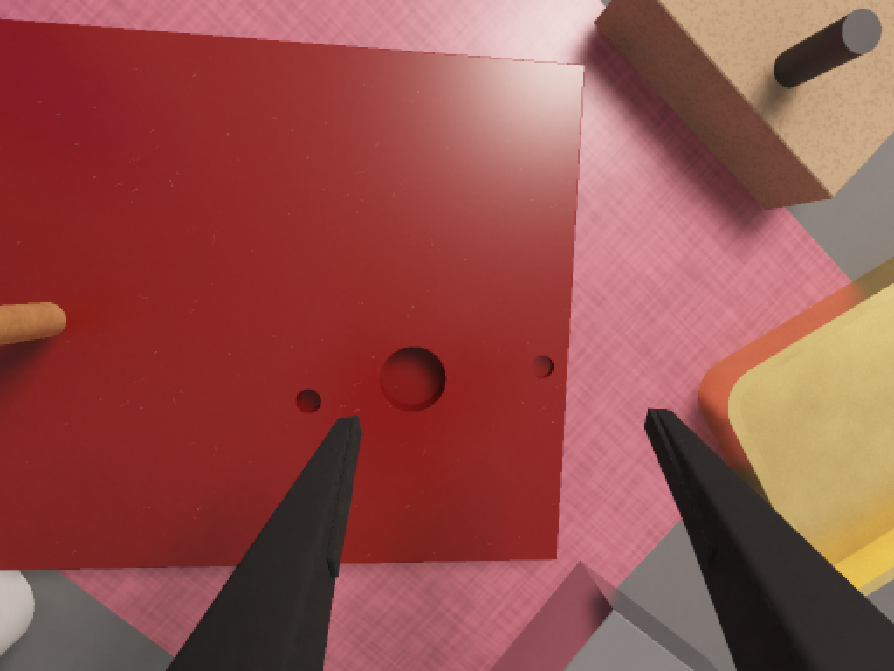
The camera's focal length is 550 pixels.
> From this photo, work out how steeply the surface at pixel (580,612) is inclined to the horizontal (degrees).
90
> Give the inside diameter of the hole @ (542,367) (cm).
0.9
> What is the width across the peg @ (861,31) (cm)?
1.2
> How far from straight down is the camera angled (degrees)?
8
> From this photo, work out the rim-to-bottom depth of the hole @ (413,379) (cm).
1.2
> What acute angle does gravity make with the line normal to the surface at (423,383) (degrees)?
0
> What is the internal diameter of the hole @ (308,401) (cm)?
0.9
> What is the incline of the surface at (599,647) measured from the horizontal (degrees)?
1
